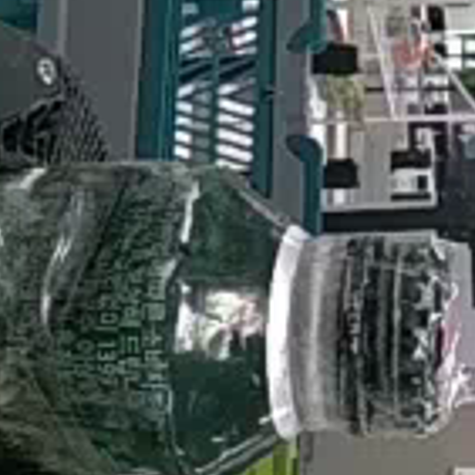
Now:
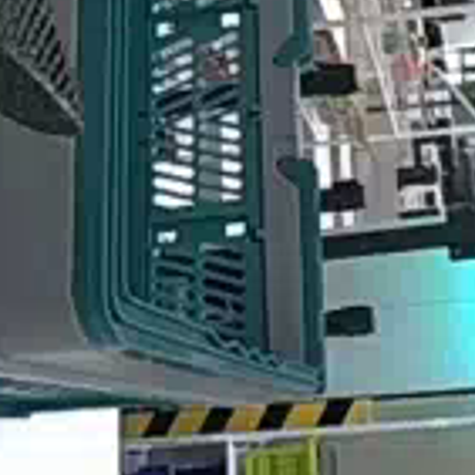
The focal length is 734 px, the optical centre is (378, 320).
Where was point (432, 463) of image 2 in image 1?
[408, 439]
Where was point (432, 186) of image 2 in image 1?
[425, 171]
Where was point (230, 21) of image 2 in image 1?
[250, 6]
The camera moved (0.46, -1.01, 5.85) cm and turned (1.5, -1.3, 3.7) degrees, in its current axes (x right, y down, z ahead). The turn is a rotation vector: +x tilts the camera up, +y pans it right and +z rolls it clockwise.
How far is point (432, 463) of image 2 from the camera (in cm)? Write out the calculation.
Match in image 1: (408, 439)
Lens distortion: small
With the camera's turn undone = (408, 439) rotated by (-1.5, 1.3, -3.7) degrees = (433, 456)
Parallax in y = 456 - 463 = -7 px, too small to triangulate
Estimated depth: about 215.5 cm
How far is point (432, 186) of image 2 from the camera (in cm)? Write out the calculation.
Match in image 1: (425, 171)
Lens distortion: small
With the camera's turn undone = (425, 171) rotated by (-1.5, 1.3, -3.7) degrees = (432, 187)
Parallax in y = 187 - 186 = 1 px, too small to triangulate
Estimated depth: about 923.9 cm
